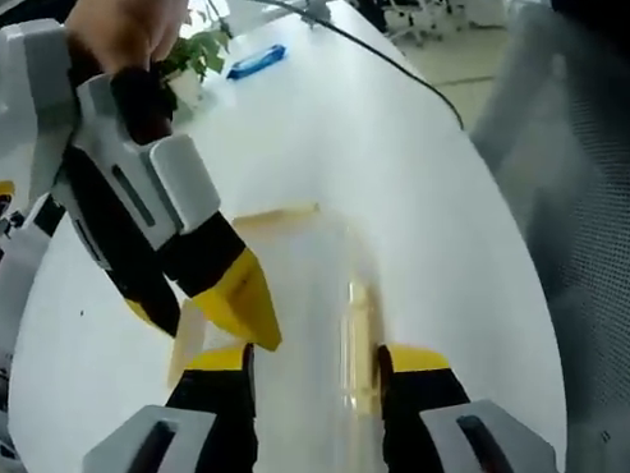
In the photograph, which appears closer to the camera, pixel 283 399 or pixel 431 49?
pixel 283 399

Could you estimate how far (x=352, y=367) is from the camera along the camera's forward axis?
0.175 m

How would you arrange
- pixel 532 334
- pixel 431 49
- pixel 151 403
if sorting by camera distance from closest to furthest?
pixel 532 334 < pixel 151 403 < pixel 431 49

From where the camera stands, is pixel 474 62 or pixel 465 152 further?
pixel 474 62

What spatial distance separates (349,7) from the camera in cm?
95.2

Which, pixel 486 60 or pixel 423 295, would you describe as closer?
pixel 423 295

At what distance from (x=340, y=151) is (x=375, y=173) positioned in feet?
0.198

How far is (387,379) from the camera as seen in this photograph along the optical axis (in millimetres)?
84

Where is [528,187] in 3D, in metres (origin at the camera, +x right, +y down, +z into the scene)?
(0.217, -0.046, 0.208)

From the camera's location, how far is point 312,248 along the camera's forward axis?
244 millimetres

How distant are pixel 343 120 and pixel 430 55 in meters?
2.426

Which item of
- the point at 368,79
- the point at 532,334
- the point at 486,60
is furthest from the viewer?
the point at 486,60

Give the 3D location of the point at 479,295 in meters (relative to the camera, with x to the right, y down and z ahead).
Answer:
(0.121, 0.046, 0.170)

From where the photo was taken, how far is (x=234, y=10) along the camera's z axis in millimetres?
2798

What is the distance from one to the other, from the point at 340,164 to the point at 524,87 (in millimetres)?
220

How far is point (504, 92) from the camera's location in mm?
193

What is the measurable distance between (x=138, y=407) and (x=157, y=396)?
3.7 centimetres

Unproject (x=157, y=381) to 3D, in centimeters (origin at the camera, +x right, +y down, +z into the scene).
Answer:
(-15.7, 14.9, 21.1)

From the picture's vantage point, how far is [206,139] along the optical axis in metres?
0.461

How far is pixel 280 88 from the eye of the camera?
0.485 meters

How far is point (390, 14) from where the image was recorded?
2.302 metres

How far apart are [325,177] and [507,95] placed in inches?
8.67

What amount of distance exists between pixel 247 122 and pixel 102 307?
15.52 inches
